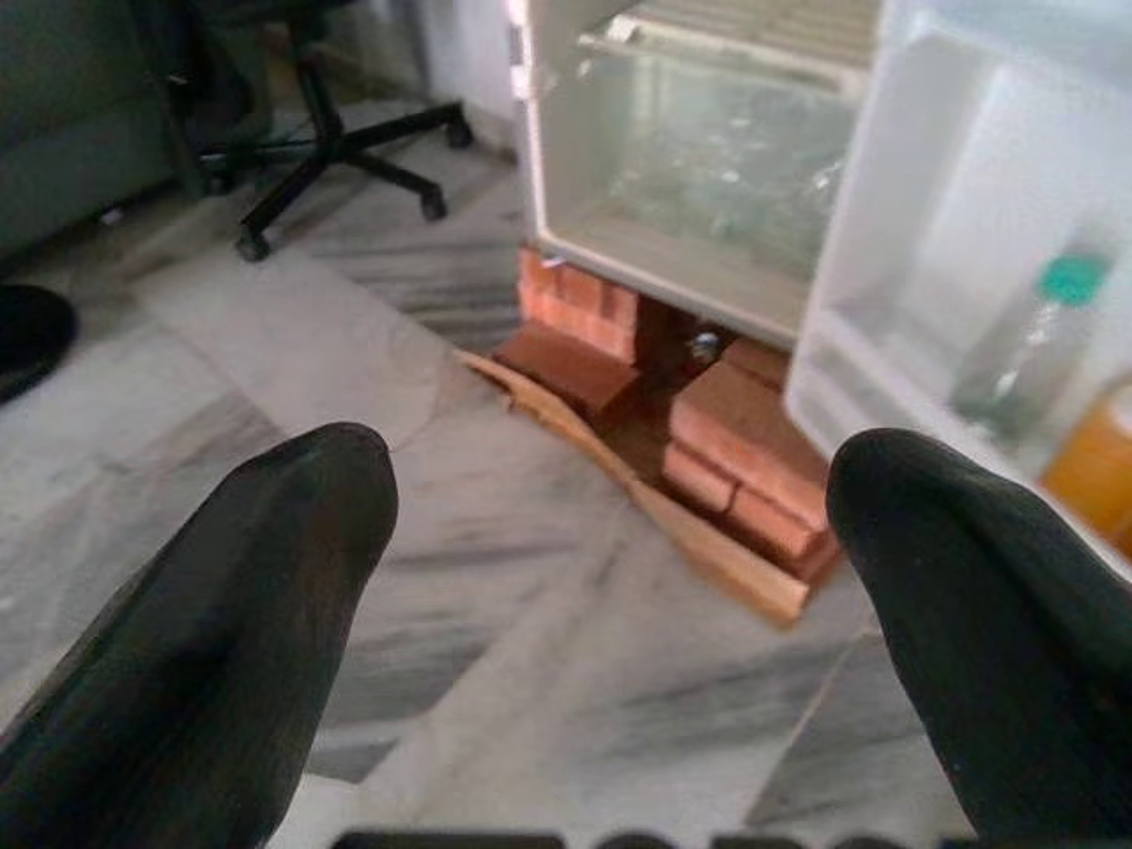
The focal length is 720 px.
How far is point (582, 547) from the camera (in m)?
0.887
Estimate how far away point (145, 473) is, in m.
0.998
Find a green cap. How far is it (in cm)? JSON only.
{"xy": [1070, 282], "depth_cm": 41.6}
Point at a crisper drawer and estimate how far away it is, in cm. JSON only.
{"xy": [690, 122], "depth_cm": 81.2}
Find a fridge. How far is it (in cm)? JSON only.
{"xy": [980, 114], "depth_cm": 46.1}
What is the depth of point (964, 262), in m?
0.513
